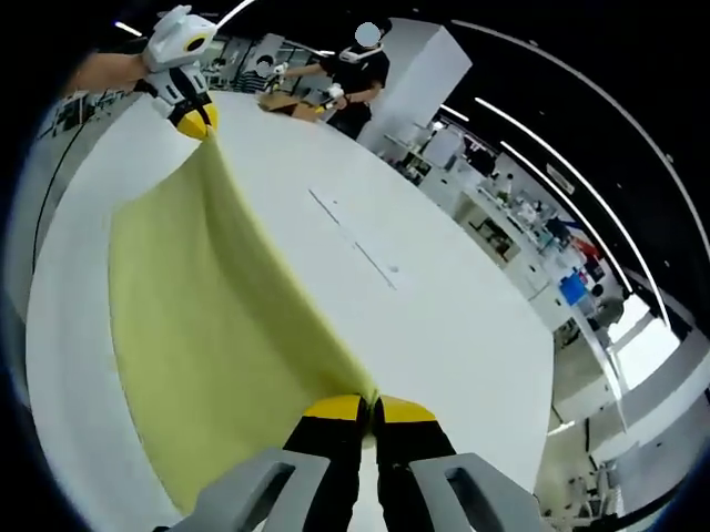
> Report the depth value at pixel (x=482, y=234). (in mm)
4213
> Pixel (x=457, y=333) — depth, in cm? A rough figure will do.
39
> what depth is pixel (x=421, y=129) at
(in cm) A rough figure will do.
204
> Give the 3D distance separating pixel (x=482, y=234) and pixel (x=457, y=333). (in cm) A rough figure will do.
452
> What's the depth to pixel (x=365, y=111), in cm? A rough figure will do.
122
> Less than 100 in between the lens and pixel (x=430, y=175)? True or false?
True
